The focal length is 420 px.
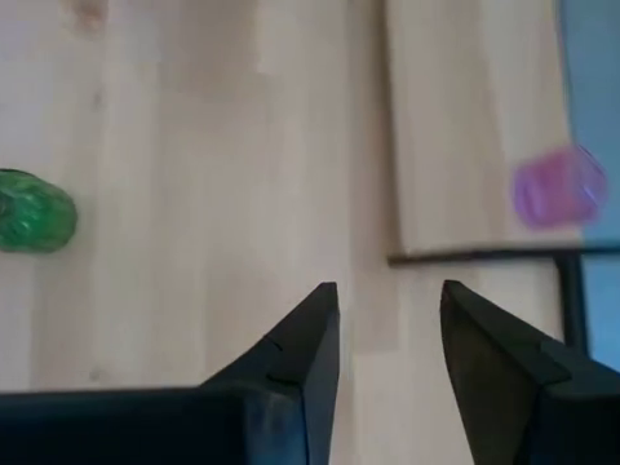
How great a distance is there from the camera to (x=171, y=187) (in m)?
0.404

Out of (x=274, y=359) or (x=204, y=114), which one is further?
(x=204, y=114)

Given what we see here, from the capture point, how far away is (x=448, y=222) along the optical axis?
1.283ft

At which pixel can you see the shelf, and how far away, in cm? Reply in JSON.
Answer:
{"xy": [464, 142], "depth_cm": 40.5}

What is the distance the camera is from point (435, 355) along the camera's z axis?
0.418 meters

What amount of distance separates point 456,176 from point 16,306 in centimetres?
40.7

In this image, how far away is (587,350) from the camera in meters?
0.440

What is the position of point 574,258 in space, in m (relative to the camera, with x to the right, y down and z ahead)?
(0.292, 0.029, 0.441)

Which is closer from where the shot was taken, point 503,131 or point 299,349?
point 299,349

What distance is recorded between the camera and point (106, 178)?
398 millimetres

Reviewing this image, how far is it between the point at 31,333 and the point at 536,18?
1.894 ft

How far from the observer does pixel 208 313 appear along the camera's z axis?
39.5cm

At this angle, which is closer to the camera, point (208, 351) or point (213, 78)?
point (208, 351)

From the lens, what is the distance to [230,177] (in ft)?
1.354

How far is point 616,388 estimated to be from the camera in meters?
0.055

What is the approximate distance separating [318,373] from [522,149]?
420mm

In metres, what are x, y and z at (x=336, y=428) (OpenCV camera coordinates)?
(0.026, 0.185, 0.397)

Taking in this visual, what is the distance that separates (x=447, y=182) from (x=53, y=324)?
0.373 meters
